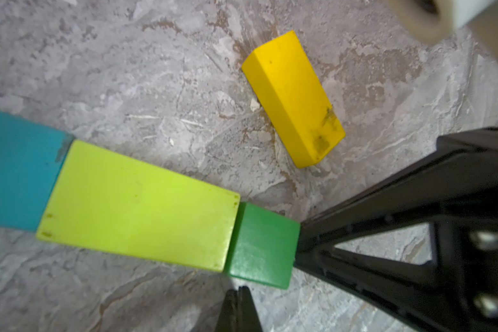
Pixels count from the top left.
the yellow brick at (294, 97) width	0.03 meters
the green cube at (262, 247) range from camera	0.09 meters
